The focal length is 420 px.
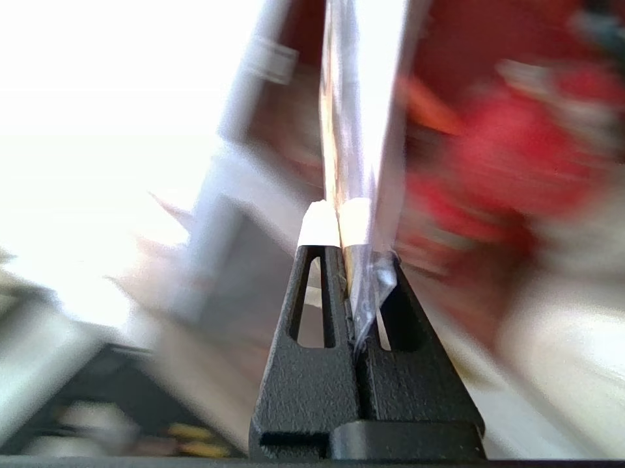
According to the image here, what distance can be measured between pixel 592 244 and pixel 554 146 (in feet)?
0.298

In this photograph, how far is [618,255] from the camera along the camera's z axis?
1.024 feet

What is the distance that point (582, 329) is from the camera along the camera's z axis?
36.8 centimetres

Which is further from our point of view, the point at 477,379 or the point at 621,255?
the point at 477,379

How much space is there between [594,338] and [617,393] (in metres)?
0.067

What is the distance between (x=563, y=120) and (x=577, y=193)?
5.2 centimetres

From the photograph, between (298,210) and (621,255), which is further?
(298,210)

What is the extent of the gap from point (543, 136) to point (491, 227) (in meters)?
0.099

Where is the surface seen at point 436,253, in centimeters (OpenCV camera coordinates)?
(12.1, 1.9, 41.5)

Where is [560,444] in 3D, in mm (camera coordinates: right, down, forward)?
(246, 208, 421)

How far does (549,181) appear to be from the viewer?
11.61 inches

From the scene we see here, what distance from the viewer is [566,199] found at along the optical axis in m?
0.301

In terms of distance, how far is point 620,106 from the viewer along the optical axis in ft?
0.892

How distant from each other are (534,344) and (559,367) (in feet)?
0.094

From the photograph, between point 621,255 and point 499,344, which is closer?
point 621,255

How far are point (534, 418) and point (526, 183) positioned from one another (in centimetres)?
25.4

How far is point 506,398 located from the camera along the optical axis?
427 millimetres

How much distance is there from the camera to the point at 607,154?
28.4cm

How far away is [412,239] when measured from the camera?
42.6cm

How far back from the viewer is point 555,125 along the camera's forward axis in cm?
28.5

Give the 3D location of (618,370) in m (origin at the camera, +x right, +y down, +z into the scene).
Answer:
(0.265, 0.119, 0.370)
